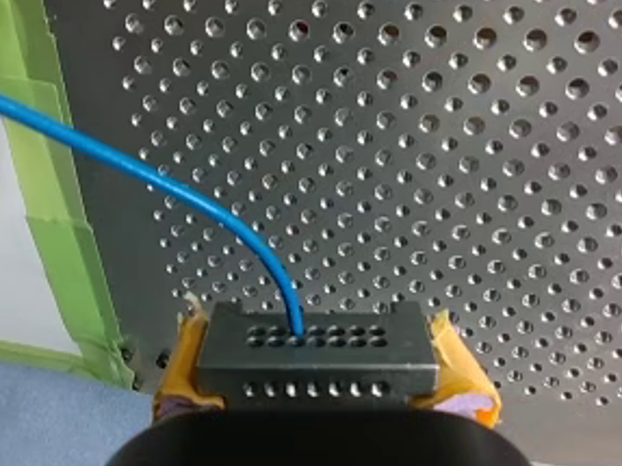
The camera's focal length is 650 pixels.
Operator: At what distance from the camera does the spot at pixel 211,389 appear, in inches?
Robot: 4.8 inches
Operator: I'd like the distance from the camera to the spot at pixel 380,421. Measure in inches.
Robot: 3.4 inches
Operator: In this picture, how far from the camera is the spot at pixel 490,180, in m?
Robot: 0.320 meters
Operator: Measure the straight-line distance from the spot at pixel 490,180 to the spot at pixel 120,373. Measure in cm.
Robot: 30.5 centimeters
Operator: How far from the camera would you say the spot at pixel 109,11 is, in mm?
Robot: 310 millimeters
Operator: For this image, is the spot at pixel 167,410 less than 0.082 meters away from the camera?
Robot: no
